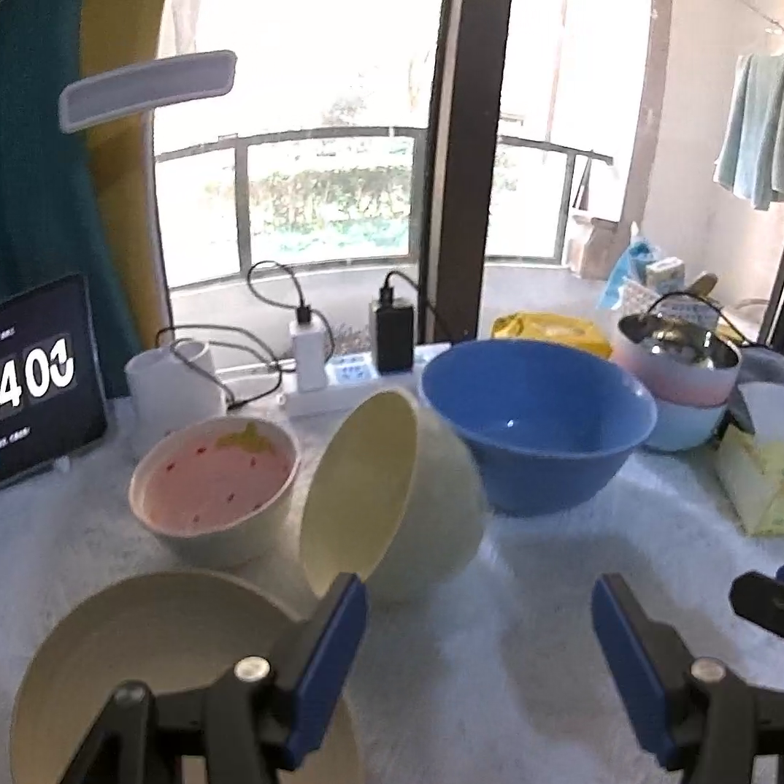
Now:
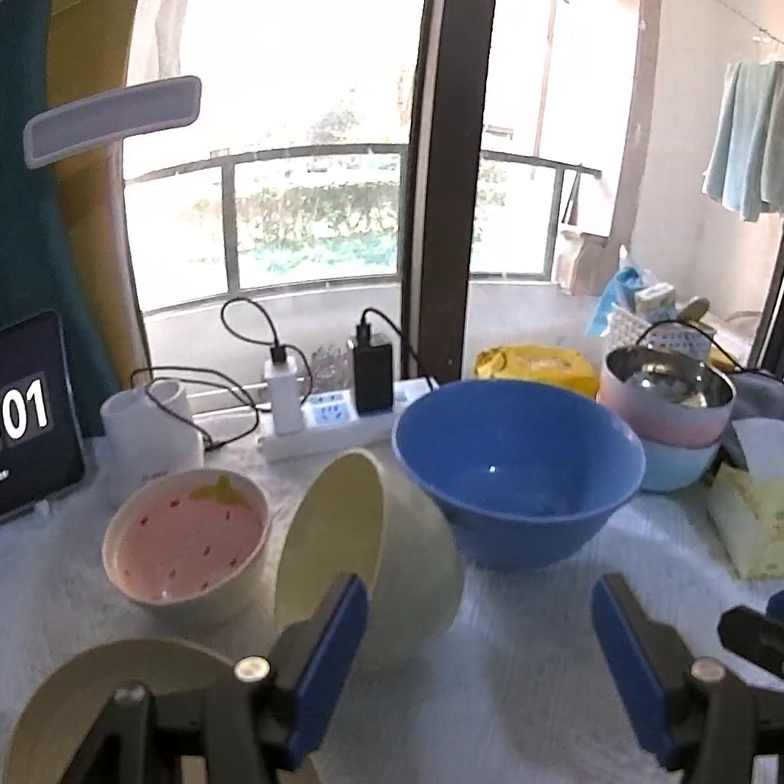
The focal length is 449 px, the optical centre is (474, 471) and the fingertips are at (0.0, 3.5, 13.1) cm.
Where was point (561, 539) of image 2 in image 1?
[577, 481]
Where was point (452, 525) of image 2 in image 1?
[477, 464]
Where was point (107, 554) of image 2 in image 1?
[134, 494]
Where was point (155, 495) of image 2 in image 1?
[182, 442]
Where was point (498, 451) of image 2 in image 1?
[516, 406]
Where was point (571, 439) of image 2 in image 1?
[585, 392]
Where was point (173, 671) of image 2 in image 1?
[197, 603]
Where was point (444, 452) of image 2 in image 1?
[465, 405]
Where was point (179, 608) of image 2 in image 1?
[205, 544]
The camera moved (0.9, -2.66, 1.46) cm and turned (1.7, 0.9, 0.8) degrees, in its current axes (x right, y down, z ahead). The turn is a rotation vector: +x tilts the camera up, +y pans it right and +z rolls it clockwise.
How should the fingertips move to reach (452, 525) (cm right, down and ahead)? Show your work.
Same point in image 1: (477, 464)
Lens distortion: small
With the camera's turn undone = (477, 464) rotated by (-1.7, -0.9, -0.8) degrees = (470, 477)
Parallax in y = 477 - 525 = -48 px
Pixels from centre = 477 - 471 = 6 px
Depth = (focal length * move down - pixels from centre * move ahead) / parallax = (449 * (-2.66) - 6 * 1.46) / (-48) = (-1194.34 - 8.76) / (-48) = -1203.1 / (-48) = 25.1 cm
Right of the camera = (x - centre x) * depth / focal length = (452 - 474) * 25.1 / 449 = -1.2 cm
Down from the camera = (y - centre y) * depth / focal length = (525 - 471) * 25.1 / 449 = 3.0 cm
From the fingertips = (right, down, depth) - fingertips = (-1.2, 3.0, 25.1) - (0.0, 3.5, 13.1) = (-1.2, -0.5, 12.0) cm
Between the fingers? no
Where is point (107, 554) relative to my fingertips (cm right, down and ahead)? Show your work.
Same point in image 1: (134, 494)
Lens distortion: too large to triangulate
Depth by eye ~ 20.3 cm
Right of the camera ~ -22.5 cm
Down from the camera ~ 5.1 cm
From the fingertips = (right, down, depth) - fingertips = (-22.5, 5.1, 20.3) - (0.0, 3.5, 13.1) = (-22.5, 1.6, 7.2) cm
Between the fingers? no
